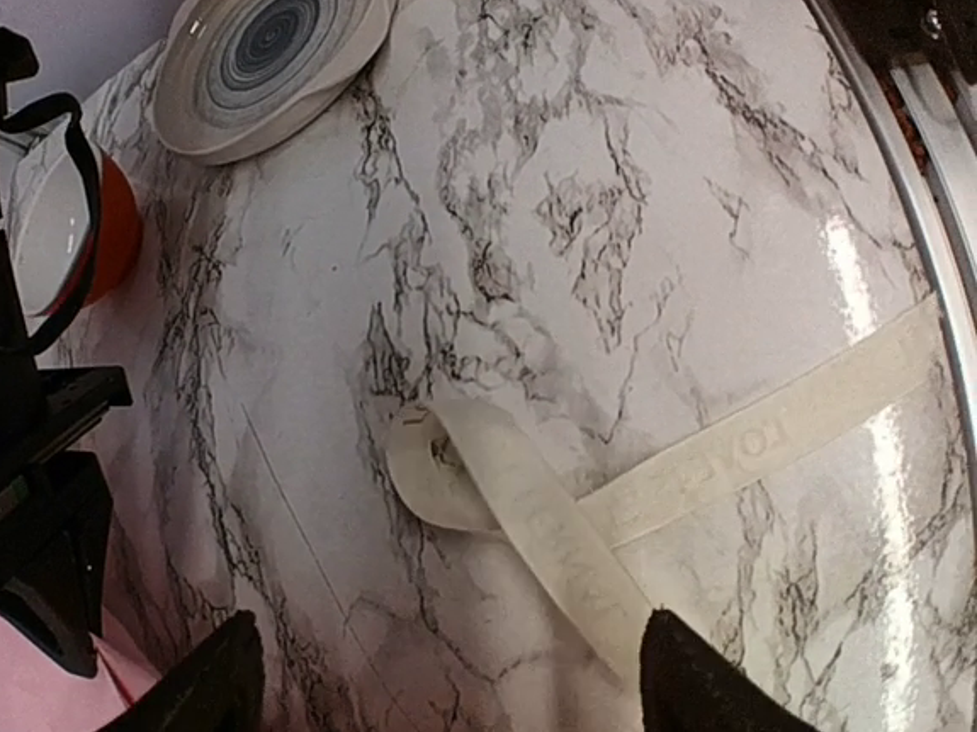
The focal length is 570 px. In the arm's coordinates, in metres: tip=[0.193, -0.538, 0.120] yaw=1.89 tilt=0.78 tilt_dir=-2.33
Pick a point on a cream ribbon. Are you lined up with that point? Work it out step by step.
Cream ribbon: pixel (536, 500)
Going straight down, the gripper lands at: (578, 567)
Error right in the picture ~ -0.014 m
Error up in the picture ~ 0.024 m
Picture right, in the arm's axes = (cos(yaw), sin(yaw)) = (cos(1.89), sin(1.89)) = (-0.314, 0.949)
Picture up, in the arm's axes = (-sin(yaw), cos(yaw)) = (-0.949, -0.314)
Move = error right * picture right + error up * picture up = -0.014 * (-0.314, 0.949) + 0.024 * (-0.949, -0.314) = (-0.018, -0.021) m
Target = tip + move = (0.193, -0.538) + (-0.018, -0.021) = (0.175, -0.559) m
Length of the move = sqrt((-0.018)**2 + (-0.021)**2) = 0.028 m
Lined up (within 0.02 m)? 0.028 >= 0.02, so no
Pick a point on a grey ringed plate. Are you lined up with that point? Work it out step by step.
Grey ringed plate: pixel (271, 41)
Going straight down, the gripper lands at: (578, 567)
Error right in the picture ~ -0.157 m
Error up in the picture ~ 0.287 m
Picture right, in the arm's axes = (cos(yaw), sin(yaw)) = (cos(1.89), sin(1.89)) = (-0.314, 0.949)
Picture up, in the arm's axes = (-sin(yaw), cos(yaw)) = (-0.949, -0.314)
Move = error right * picture right + error up * picture up = -0.157 * (-0.314, 0.949) + 0.287 * (-0.949, -0.314) = (-0.223, -0.239) m
Target = tip + move = (0.193, -0.538) + (-0.223, -0.239) = (-0.030, -0.777) m
Length of the move = sqrt((-0.223)**2 + (-0.239)**2) = 0.327 m
Lined up (within 0.02 m)? 0.327 >= 0.02, so no
